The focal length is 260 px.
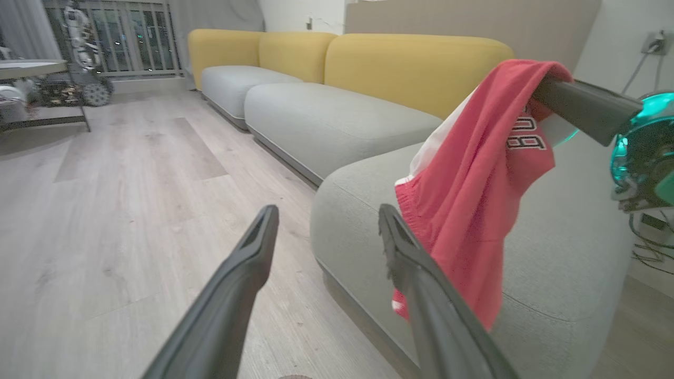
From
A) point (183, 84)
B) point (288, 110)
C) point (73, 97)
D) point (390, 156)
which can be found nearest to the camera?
point (390, 156)

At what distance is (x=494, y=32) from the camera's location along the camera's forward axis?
120.8 cm

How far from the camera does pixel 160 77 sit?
3.138m

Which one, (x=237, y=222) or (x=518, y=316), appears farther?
(x=237, y=222)

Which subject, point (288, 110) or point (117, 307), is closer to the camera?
point (117, 307)

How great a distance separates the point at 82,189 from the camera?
1.110m

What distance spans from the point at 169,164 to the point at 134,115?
1.205m

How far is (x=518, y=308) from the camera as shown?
33.9 cm

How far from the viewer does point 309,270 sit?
2.599 ft

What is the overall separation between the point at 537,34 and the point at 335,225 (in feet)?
4.085

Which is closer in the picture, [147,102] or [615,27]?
[615,27]

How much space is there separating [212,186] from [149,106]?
1.843 m

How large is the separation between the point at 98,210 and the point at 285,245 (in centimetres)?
77.2

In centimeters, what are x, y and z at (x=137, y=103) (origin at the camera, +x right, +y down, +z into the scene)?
(-194.2, -75.2, 248.2)

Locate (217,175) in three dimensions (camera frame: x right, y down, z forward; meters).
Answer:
(-0.593, -0.027, 1.295)

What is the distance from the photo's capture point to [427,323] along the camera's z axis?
6.7cm

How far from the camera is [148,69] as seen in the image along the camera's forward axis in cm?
311.6

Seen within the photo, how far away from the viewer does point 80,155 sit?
1405mm

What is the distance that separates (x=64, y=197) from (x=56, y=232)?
0.282 metres

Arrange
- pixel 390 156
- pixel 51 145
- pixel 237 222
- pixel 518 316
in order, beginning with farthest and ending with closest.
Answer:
pixel 51 145, pixel 237 222, pixel 390 156, pixel 518 316

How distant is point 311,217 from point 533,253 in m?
0.463

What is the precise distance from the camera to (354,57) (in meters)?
1.637

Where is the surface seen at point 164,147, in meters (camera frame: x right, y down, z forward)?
(-1.055, -0.205, 1.572)
